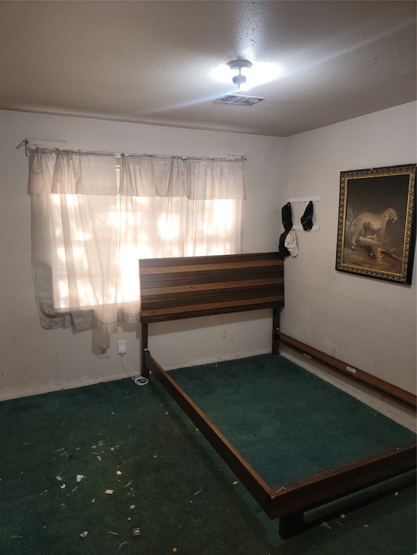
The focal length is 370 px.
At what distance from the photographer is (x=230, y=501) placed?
229cm

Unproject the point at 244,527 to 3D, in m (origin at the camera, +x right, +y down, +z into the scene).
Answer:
(0.21, 1.42, 2.11)

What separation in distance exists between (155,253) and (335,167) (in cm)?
199

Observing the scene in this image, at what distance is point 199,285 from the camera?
3977mm

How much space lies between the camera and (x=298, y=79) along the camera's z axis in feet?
7.67

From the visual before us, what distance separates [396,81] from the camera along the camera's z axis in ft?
7.84

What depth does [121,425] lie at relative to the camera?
3094 mm

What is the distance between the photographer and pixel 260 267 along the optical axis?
4.29 m

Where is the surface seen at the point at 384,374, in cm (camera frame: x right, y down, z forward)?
(156, 86, 330)

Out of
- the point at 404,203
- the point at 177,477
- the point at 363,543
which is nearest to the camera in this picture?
the point at 363,543

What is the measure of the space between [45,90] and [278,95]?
5.40 ft

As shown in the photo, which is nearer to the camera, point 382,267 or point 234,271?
point 382,267

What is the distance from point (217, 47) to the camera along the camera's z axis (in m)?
1.87

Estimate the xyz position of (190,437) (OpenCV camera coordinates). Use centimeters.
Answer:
(-14, 126, 292)

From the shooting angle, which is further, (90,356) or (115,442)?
(90,356)

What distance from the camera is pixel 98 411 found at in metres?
3.30

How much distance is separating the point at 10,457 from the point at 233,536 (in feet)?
5.55

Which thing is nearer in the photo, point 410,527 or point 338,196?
point 410,527

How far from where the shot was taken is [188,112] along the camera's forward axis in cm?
322

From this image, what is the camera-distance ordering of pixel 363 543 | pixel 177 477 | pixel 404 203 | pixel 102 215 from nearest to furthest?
pixel 363 543 < pixel 177 477 < pixel 404 203 < pixel 102 215

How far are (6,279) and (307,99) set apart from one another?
2.95 meters

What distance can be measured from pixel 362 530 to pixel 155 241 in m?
2.87

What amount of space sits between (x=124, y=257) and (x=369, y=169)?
2419 mm
